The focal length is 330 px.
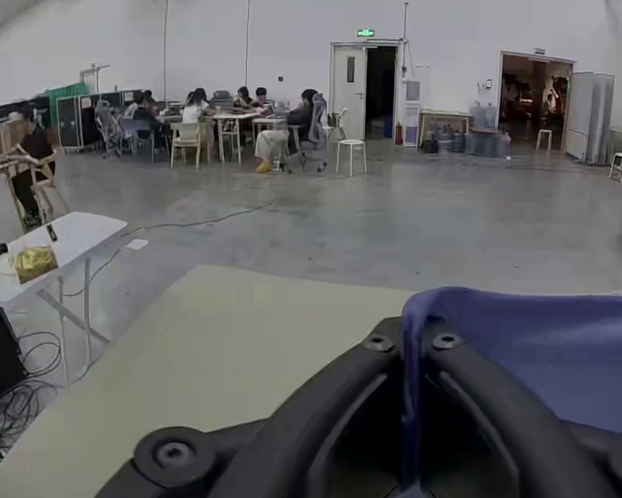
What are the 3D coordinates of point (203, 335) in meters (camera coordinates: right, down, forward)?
(-0.358, 0.288, 1.066)

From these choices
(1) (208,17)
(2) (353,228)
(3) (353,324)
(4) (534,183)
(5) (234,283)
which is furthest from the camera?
(1) (208,17)

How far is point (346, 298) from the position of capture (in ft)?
3.962

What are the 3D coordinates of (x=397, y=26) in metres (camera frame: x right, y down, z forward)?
(1.488, -4.300, 5.291)

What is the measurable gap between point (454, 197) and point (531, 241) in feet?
4.238

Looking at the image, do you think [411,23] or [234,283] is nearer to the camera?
[234,283]

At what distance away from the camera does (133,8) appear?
6.747 meters

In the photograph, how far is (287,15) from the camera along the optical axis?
5.812m

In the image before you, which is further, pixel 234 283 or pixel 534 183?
pixel 534 183

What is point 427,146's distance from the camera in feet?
18.584

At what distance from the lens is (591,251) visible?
211.6 centimetres

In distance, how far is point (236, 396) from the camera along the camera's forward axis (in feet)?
2.787

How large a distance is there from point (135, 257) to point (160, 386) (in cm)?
191.6

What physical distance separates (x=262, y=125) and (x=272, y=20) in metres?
3.042

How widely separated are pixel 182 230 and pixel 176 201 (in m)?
0.879

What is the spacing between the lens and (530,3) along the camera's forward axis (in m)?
4.163

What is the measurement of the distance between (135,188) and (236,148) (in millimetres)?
1939

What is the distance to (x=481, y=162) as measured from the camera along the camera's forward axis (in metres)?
4.972

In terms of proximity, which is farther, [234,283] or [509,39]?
[509,39]

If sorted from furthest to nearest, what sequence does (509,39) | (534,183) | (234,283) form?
(509,39), (534,183), (234,283)

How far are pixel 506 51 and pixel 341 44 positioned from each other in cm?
338.9

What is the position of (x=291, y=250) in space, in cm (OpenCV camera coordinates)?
(-15.2, 1.6, 260.4)

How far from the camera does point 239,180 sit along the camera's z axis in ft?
14.291
